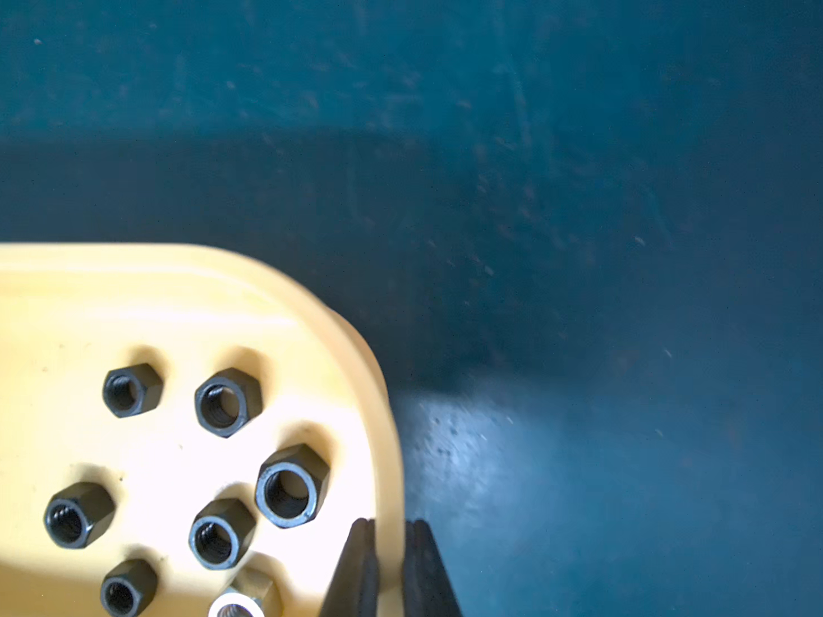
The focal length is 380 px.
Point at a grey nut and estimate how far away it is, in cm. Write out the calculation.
Pixel: (80, 510)
Edges: (63, 489), (94, 539)
Size in the image = √((94 - 63)² + (539 - 489)²) = 59 px
Actual size ≈ 2.2 cm
Distance from the camera = focal length · actual size / size in the image = 380 · 2.2 / 59 = 14.2 cm
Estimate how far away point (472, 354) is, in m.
0.140
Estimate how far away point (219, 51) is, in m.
0.133
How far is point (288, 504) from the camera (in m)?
0.132
